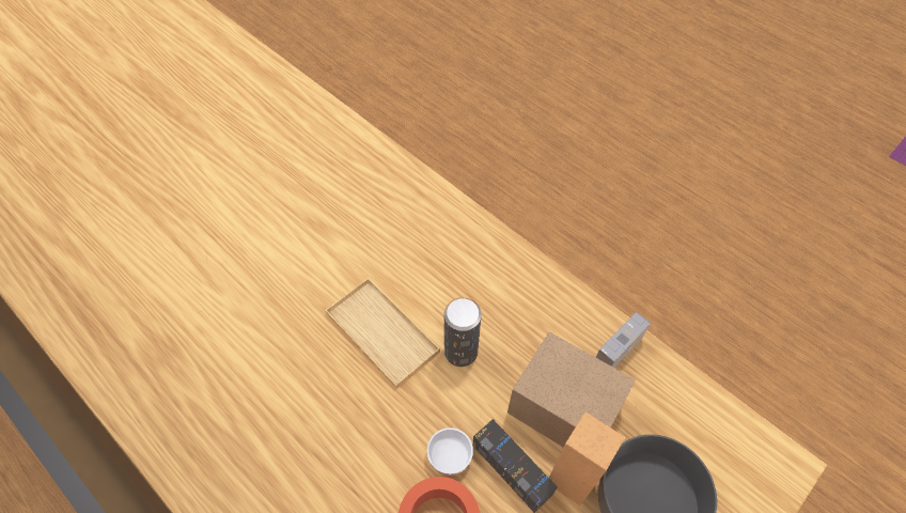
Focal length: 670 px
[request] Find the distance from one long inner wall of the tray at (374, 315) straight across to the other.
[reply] Approx. 8.7 cm
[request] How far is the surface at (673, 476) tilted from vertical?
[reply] Approx. 90 deg
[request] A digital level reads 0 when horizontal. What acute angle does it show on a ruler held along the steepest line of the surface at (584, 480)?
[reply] Approx. 90 deg
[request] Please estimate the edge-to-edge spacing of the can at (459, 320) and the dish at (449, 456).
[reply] Approx. 10.6 cm
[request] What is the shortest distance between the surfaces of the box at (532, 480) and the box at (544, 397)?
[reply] Approx. 3.4 cm
